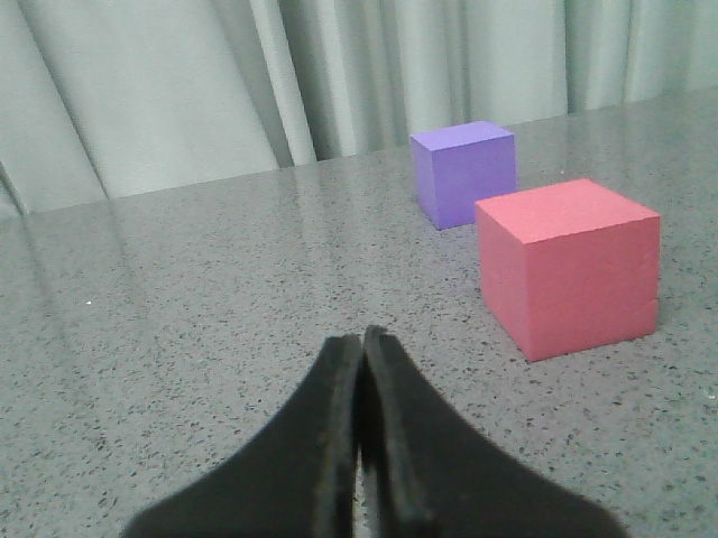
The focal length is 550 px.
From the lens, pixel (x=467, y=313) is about 29.0 cm away.
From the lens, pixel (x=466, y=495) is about 6.0 cm away.
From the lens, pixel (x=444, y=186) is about 38.5 cm away.
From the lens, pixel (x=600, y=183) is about 43.3 cm away.
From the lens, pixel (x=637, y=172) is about 44.3 cm away.
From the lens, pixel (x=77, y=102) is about 59.0 cm away.
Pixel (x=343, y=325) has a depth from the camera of 29.8 cm.
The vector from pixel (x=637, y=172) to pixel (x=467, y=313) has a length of 24.4 cm.
